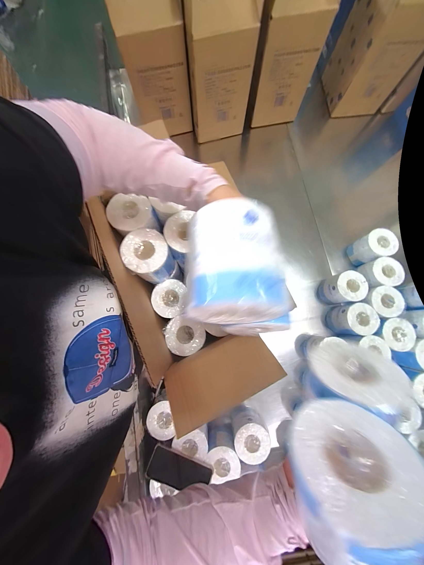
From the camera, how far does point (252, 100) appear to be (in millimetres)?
758

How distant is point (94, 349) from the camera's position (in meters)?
0.204

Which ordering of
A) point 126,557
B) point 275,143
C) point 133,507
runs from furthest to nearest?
point 275,143
point 133,507
point 126,557

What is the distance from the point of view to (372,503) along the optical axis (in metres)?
0.137

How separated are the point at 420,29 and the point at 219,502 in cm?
132.6

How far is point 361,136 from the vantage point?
38.58 inches

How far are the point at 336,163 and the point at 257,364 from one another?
1.254 meters

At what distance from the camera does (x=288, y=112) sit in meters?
0.818

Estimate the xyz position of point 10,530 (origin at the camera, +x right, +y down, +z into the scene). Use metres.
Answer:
(-0.150, 0.185, 0.143)

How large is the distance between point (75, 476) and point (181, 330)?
29.3 cm

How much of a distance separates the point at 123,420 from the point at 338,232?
0.896 m

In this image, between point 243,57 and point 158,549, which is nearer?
point 158,549

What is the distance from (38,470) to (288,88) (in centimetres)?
116.3

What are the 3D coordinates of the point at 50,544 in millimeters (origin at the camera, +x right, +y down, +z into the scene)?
(-134, 219, 159)

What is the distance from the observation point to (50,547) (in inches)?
6.26

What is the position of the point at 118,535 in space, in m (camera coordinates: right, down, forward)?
(-0.107, 0.291, 0.220)

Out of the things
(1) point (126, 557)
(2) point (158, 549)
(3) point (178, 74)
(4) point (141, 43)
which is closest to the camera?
(1) point (126, 557)

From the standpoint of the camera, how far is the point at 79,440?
0.201 meters

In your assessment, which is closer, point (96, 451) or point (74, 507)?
point (74, 507)

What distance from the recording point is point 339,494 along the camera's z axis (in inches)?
5.67

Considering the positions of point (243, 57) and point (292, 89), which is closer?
point (243, 57)

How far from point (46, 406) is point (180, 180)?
0.287 meters

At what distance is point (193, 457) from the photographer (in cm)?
52.0
